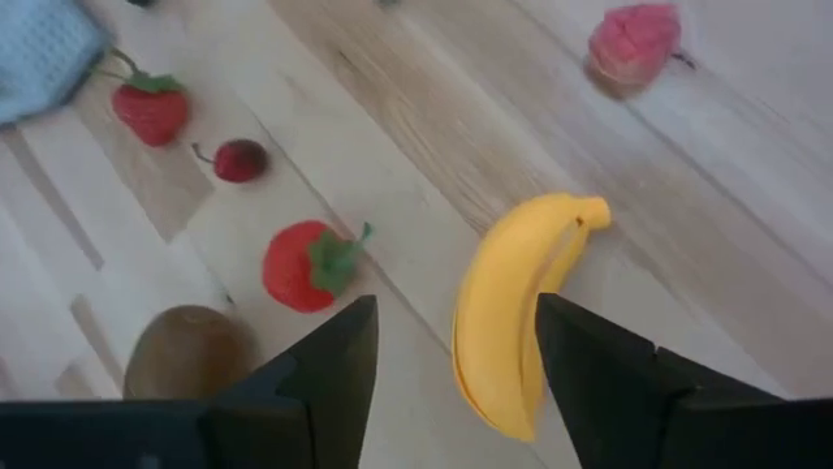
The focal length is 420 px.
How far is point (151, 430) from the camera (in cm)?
3.5
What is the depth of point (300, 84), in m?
0.209
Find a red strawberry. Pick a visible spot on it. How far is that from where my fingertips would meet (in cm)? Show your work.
Where the fingertips would meet: pixel (459, 310), depth ≈ 10.9 cm
Red strawberry: pixel (310, 258), depth ≈ 17.0 cm
Forward = object depth - fingertip depth = 17.0 - 10.9 = 6.1 cm
Right of the fingertips ≈ -5.4 cm
Down from the fingertips ≈ -1.0 cm
Total distance = √(forward² + right² + down²) = √(6.1² + (-5.4)² + (-1.0)²) = 8.2 cm
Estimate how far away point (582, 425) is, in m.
0.082
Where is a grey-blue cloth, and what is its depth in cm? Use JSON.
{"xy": [54, 39], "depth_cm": 24.6}
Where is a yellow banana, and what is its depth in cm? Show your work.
Location: (530, 248)
Edges: (478, 414), (556, 194)
Apparent size = √((556 - 478)² + (414 - 194)²) = 233 px
Physical size ≈ 8.5 cm
Depth = focal length · physical size / apparent size = 420 · 8.5 / 233 = 15.3 cm
